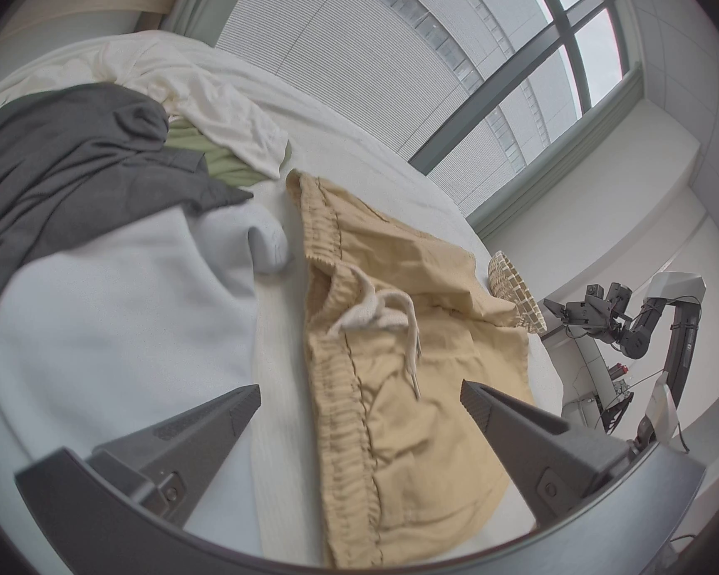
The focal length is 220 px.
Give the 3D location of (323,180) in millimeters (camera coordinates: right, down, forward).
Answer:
(-39, -119, 222)

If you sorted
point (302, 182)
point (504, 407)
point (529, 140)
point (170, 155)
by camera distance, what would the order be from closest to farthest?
point (504, 407) → point (170, 155) → point (302, 182) → point (529, 140)

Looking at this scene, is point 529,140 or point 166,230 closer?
point 166,230

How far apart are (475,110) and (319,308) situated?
5.096 feet

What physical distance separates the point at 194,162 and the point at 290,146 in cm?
18.2

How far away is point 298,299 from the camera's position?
154 millimetres

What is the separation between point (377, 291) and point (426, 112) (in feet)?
4.52

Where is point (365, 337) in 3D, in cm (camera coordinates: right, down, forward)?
(0.4, 3.5, 15.2)

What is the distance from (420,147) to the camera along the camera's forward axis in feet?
4.08

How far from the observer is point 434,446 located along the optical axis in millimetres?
149

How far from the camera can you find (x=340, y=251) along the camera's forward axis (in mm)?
159

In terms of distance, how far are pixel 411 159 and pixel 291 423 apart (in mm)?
1579

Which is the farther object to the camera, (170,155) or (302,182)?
(302,182)

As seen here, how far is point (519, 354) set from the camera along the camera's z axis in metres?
0.37

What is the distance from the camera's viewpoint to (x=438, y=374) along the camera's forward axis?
0.671 feet

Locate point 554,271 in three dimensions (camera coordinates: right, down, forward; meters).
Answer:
(1.666, -0.117, 1.452)

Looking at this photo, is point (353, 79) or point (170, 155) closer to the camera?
point (170, 155)

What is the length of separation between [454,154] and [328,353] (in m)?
1.60

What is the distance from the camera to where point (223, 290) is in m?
0.10

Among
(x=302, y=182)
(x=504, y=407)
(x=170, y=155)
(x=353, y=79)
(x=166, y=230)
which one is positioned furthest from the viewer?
(x=353, y=79)

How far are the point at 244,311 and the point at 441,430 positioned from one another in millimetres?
183

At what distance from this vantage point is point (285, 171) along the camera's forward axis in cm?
23.7

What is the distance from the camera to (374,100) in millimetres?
911
